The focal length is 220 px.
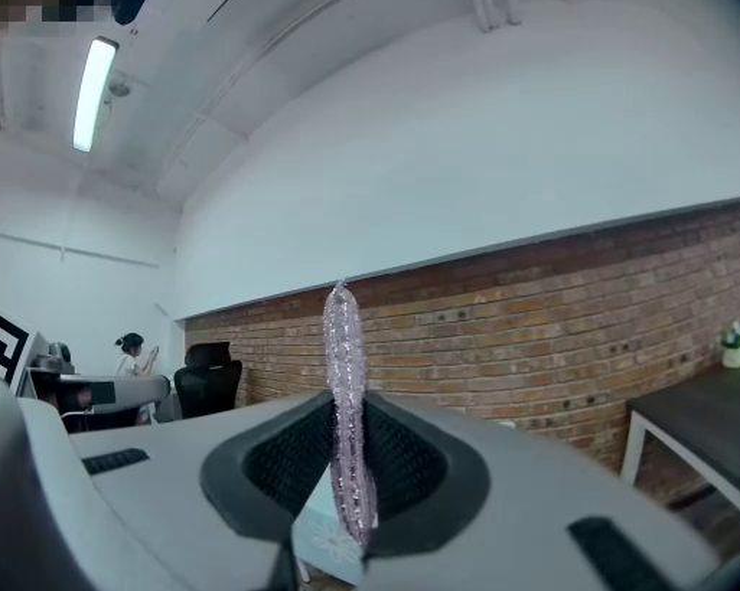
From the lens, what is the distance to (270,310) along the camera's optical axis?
1.413 meters

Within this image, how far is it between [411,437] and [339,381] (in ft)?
0.144

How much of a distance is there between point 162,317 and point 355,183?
286.1cm

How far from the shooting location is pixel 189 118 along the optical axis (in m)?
1.271

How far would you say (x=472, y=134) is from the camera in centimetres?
76.9

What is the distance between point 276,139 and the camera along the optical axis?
4.640 ft

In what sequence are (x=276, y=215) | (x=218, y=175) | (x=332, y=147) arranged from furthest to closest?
(x=218, y=175) → (x=276, y=215) → (x=332, y=147)

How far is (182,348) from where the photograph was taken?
216.0 centimetres

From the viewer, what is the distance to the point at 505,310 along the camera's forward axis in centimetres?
80.2

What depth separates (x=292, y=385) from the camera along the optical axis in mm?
1256

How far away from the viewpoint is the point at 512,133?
0.692 metres

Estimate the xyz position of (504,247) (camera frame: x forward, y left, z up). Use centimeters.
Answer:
(74.4, -49.9, 17.5)

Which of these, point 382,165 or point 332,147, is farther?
point 332,147

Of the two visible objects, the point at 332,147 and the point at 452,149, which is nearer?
the point at 452,149

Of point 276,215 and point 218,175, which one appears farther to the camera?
point 218,175

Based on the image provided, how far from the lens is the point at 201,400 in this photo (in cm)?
111.9

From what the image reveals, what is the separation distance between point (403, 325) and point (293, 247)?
729mm

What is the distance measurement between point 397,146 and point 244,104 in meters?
1.554

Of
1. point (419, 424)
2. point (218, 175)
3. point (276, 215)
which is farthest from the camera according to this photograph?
point (218, 175)

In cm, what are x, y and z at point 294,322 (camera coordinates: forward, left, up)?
(129.4, 46.0, -16.7)

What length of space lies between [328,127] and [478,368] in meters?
1.554

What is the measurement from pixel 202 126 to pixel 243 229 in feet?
4.179

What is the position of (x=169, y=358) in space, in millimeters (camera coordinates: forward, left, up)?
(1993, 2410, -794)
